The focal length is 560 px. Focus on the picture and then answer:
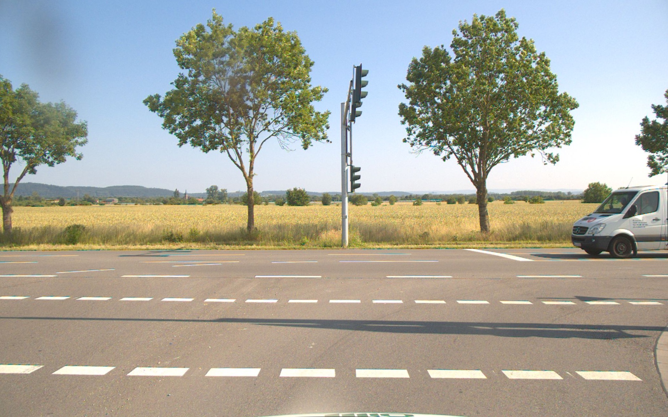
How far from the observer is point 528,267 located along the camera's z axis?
48.6ft

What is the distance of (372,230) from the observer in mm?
36718

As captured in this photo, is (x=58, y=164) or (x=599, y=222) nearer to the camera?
(x=599, y=222)

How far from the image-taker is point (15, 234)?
3252cm

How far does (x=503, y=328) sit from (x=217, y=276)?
24.6 feet

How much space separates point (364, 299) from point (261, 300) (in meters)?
1.71

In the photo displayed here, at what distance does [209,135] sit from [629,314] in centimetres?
3128

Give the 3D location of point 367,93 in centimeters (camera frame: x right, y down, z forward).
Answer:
(96, -362, 1906)

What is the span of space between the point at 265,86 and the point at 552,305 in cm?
3036

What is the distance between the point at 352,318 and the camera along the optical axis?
7562 millimetres

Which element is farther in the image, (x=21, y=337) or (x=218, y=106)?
(x=218, y=106)

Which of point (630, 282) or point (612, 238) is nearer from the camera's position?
point (630, 282)

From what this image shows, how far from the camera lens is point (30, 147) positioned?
32007 mm

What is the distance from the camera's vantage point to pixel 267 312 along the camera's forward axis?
8.22 metres

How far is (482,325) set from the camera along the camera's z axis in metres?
7.26

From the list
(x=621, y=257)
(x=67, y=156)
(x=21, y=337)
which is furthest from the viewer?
(x=67, y=156)

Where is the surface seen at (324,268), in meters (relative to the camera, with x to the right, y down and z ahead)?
(-0.39, 1.57, 14.73)

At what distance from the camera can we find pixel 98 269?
574 inches

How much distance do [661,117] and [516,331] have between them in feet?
113

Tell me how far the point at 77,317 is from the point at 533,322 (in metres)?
6.17

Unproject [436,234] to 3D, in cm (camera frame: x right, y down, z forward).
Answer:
(581, 167, 3381)

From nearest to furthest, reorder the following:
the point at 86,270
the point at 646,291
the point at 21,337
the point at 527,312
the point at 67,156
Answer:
the point at 21,337 < the point at 527,312 < the point at 646,291 < the point at 86,270 < the point at 67,156

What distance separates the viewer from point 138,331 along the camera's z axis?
690cm
